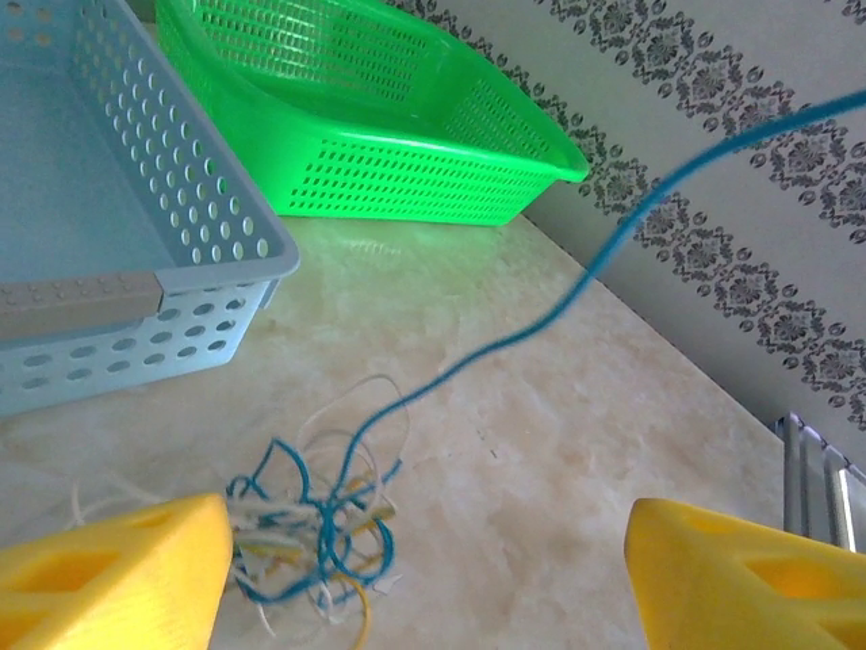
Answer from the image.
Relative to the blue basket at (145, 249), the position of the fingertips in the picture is lower.
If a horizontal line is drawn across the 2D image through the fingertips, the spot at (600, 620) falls below it.
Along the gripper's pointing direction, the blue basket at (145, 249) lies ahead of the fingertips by 217 millimetres.
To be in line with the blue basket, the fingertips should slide 159 millimetres left.
